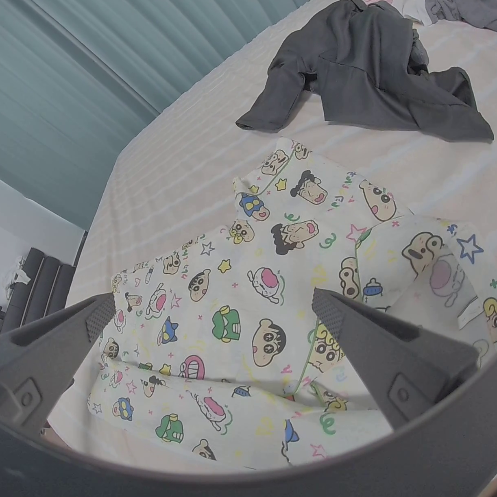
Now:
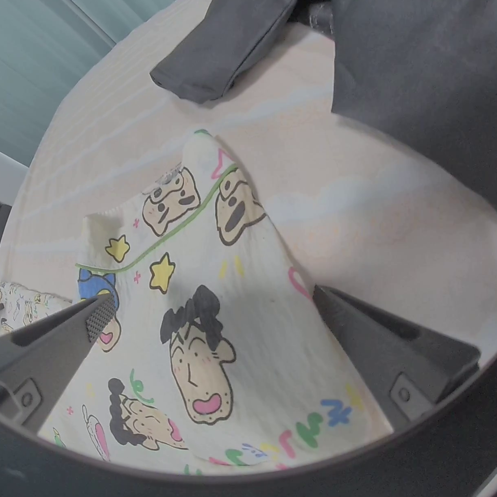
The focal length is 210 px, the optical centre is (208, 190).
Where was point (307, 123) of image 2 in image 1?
[318, 126]
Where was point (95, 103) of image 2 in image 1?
[176, 149]
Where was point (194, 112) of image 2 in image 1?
[269, 135]
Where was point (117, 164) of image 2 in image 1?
[229, 166]
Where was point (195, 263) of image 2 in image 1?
[295, 171]
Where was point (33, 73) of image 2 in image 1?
[83, 138]
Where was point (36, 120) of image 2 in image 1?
[84, 179]
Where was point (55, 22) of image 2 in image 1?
[105, 95]
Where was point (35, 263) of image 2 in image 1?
[164, 241]
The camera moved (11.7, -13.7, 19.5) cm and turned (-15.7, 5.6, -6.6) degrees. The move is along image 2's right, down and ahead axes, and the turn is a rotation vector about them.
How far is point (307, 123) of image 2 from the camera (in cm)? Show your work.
Match in image 1: (318, 126)
Lens distortion: too large to triangulate
Estimated depth ≈ 11.5 cm
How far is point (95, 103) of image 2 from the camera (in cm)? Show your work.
Match in image 1: (176, 149)
Lens distortion: too large to triangulate
Estimated depth ≈ 43.8 cm
